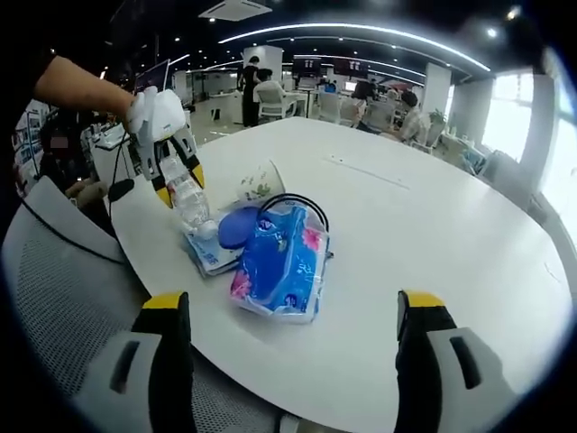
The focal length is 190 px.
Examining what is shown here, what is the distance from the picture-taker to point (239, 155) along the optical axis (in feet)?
1.90

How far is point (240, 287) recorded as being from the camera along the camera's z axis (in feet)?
0.66

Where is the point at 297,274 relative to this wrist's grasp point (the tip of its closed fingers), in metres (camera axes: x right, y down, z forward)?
(-0.005, 0.017, 0.085)

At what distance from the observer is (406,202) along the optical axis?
16.72 inches

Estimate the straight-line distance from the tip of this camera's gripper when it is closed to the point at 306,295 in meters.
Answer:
0.09

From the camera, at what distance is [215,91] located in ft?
13.98

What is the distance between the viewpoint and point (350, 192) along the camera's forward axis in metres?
0.44

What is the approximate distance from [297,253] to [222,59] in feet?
19.69

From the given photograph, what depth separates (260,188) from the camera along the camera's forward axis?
32.3cm

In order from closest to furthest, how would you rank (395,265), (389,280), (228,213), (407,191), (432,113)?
(389,280) → (395,265) → (228,213) → (407,191) → (432,113)

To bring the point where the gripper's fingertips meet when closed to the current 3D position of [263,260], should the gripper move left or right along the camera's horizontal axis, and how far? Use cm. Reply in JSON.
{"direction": "left", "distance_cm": 4.6}

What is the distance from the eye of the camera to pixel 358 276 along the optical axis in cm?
25.9

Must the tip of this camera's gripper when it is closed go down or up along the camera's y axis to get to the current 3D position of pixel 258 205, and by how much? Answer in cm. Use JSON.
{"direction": "up", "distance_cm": 6.9}

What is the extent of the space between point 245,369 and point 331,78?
3.67 m

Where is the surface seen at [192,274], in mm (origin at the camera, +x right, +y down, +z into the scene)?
(-145, 90, 240)

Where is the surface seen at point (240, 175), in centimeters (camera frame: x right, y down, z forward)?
(-13.4, -9.7, 47.4)

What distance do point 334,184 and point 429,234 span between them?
0.859ft

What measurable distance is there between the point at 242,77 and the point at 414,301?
401.8 centimetres

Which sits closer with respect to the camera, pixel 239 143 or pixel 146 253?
pixel 146 253

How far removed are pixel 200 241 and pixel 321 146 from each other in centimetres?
56.5

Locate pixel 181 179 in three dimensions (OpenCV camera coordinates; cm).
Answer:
(-18.2, -5.4, 27.4)

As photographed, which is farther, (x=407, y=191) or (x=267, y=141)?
(x=267, y=141)

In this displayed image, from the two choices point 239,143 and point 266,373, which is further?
point 239,143

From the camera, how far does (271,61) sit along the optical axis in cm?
381.9

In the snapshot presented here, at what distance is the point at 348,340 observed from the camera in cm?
18.2

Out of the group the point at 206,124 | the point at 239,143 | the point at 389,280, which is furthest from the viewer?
the point at 206,124

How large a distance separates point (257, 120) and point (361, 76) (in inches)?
80.35
